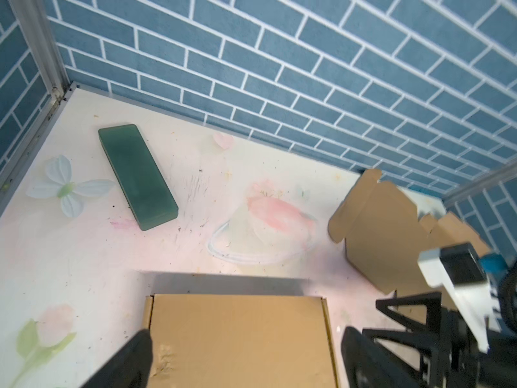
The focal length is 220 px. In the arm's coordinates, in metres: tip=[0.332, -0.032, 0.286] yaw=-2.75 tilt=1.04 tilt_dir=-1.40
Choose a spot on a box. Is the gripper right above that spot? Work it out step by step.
Box: pixel (226, 340)
Where the gripper would land: (179, 346)
Offset right in the picture ≈ 0.060 m
Offset up in the picture ≈ 0.007 m
Picture right, in the arm's axes = (cos(yaw), sin(yaw)) = (cos(-2.75), sin(-2.75)) = (-0.924, -0.382)
Picture up, in the arm's axes = (-sin(yaw), cos(yaw)) = (0.382, -0.924)
Move = offset right × picture right + offset up × picture up = 0.060 × (-0.924, -0.382) + 0.007 × (0.382, -0.924) = (-0.053, -0.029) m
Goal = tip + move = (0.332, -0.032) + (-0.053, -0.029) = (0.279, -0.061) m
Length of the move = √((-0.053)² + (-0.029)²) = 0.060 m
Lined up (within 0.02 m)? 0.060 ≥ 0.02, so no
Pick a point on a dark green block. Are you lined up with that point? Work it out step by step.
Dark green block: pixel (152, 204)
Where the gripper would land: (179, 346)
Offset right in the picture ≈ -0.070 m
Offset up in the picture ≈ 0.198 m
Picture right, in the arm's axes = (cos(yaw), sin(yaw)) = (cos(-2.75), sin(-2.75)) = (-0.924, -0.382)
Picture up, in the arm's axes = (-sin(yaw), cos(yaw)) = (0.382, -0.924)
Move = offset right × picture right + offset up × picture up = -0.070 × (-0.924, -0.382) + 0.198 × (0.382, -0.924) = (0.140, -0.156) m
Goal = tip + move = (0.332, -0.032) + (0.140, -0.156) = (0.472, -0.188) m
Length of the move = √(0.140² + (-0.156)²) = 0.210 m
Lined up (within 0.02 m)? 0.210 ≥ 0.02, so no
